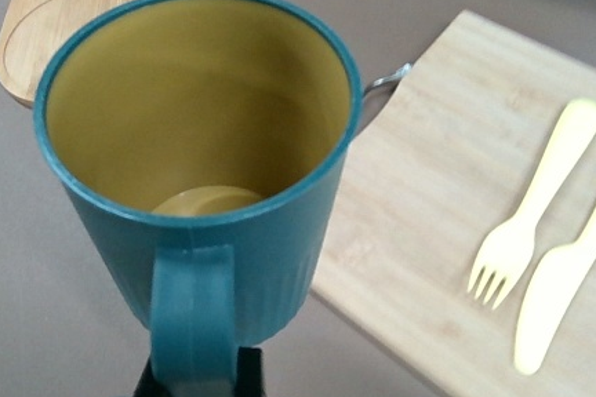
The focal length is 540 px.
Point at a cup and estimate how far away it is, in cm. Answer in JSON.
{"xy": [199, 109], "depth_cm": 18.0}
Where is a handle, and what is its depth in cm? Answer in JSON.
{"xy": [580, 121], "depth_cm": 33.6}
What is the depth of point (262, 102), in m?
0.172
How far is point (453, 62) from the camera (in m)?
0.378
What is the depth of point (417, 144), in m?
0.353
